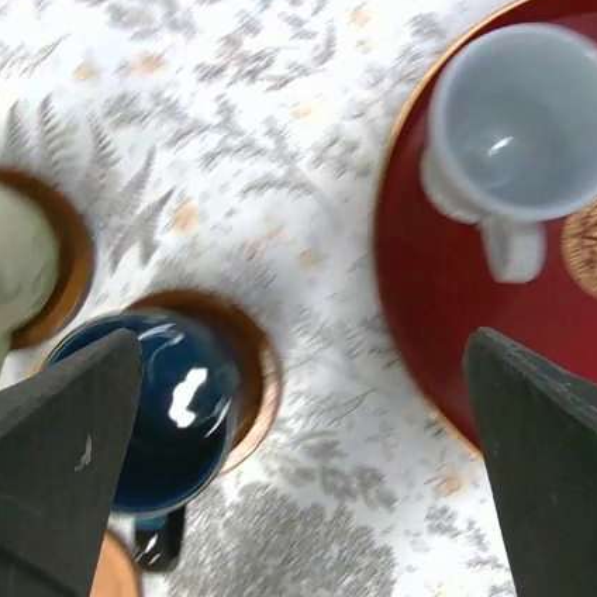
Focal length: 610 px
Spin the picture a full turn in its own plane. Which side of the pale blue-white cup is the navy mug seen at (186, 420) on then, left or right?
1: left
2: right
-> 1
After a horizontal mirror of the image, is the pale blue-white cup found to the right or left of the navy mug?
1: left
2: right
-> 1
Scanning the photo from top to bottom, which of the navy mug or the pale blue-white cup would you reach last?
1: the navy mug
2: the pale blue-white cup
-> 1
